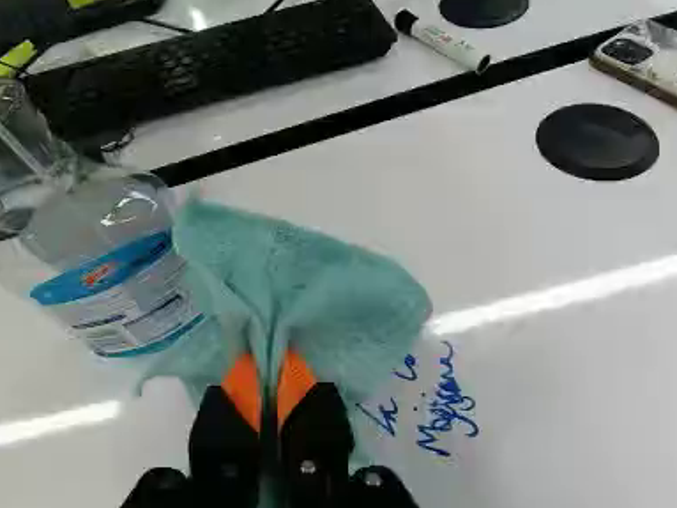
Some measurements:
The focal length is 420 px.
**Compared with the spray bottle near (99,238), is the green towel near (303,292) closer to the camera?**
yes

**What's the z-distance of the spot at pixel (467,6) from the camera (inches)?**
20.4 inches

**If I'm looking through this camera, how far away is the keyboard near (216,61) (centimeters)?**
45.3 centimeters

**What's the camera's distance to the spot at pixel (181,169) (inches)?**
16.4 inches

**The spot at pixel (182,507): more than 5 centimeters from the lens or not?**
yes

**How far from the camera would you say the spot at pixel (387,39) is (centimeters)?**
46.8 centimeters

